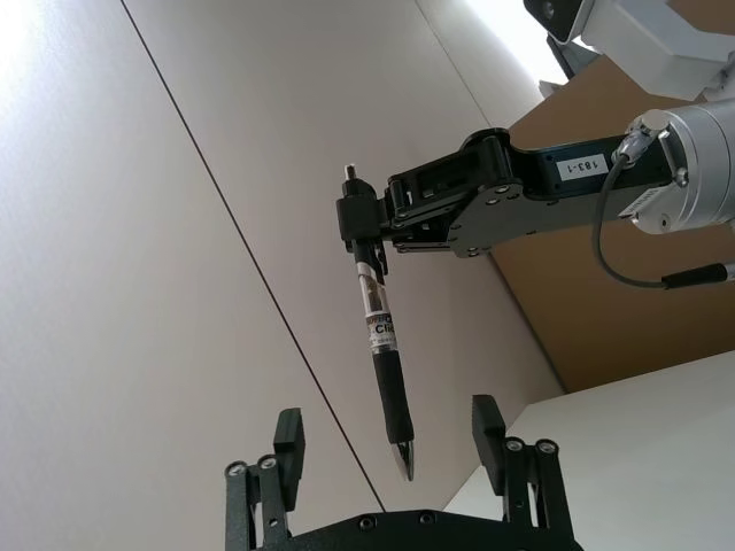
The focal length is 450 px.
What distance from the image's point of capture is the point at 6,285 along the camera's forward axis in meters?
0.439

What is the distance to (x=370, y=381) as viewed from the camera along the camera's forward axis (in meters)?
0.672

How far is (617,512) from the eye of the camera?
0.455 m

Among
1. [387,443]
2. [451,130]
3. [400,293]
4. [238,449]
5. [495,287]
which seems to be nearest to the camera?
[238,449]

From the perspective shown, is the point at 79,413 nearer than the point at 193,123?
Yes

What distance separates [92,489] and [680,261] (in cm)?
89.2

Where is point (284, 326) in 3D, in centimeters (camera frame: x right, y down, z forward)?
(-11.7, 7.9, 62.0)

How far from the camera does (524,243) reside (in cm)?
96.7

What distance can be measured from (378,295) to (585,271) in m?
0.799

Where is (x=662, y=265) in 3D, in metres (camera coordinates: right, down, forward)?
(0.515, -0.005, 0.790)

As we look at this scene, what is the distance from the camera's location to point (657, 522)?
41.4cm

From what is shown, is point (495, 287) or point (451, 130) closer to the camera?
point (495, 287)

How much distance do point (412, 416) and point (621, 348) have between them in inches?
18.15

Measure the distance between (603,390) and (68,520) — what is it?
76.9 cm

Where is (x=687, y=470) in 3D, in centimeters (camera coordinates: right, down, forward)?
(32.9, 20.9, 46.4)

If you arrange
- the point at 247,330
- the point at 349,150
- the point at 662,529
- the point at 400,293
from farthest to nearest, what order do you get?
1. the point at 349,150
2. the point at 400,293
3. the point at 247,330
4. the point at 662,529

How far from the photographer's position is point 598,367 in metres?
0.906

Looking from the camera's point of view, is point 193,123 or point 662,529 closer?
point 662,529

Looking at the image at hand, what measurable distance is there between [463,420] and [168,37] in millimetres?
784

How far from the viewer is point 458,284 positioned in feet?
3.035

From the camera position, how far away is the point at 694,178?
194mm

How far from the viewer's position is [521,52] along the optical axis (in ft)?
6.220

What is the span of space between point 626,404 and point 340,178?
23.54 inches
